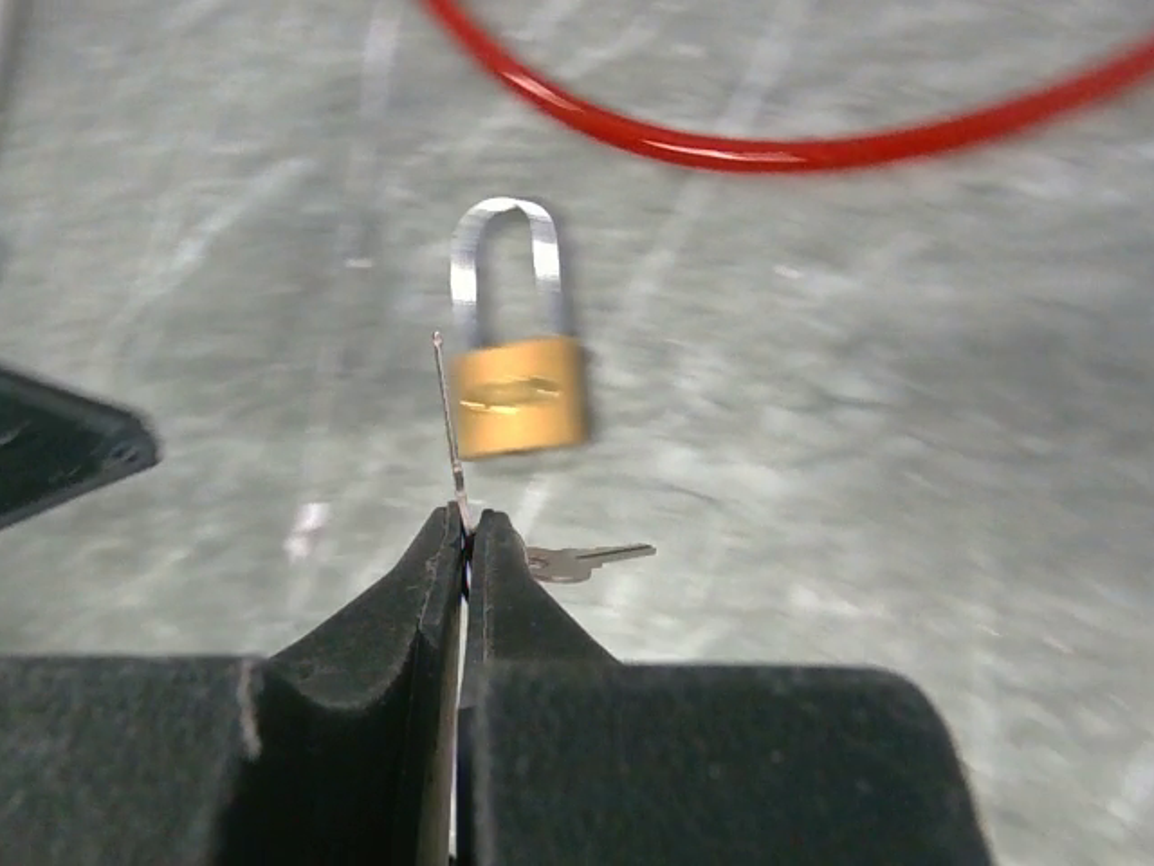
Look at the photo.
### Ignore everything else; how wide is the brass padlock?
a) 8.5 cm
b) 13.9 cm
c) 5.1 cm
c) 5.1 cm

